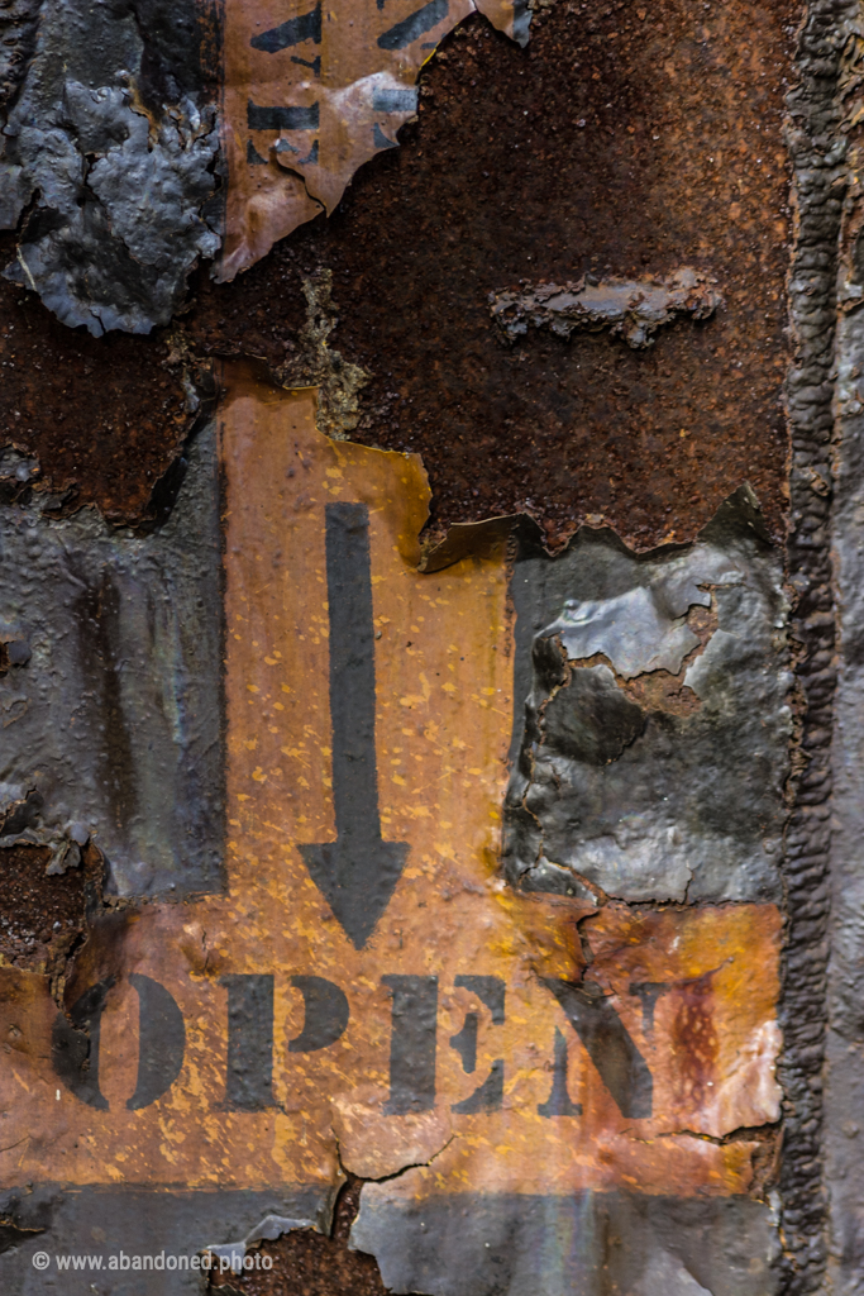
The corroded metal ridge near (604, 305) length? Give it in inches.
1.7
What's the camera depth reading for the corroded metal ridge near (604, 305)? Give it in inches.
9.0
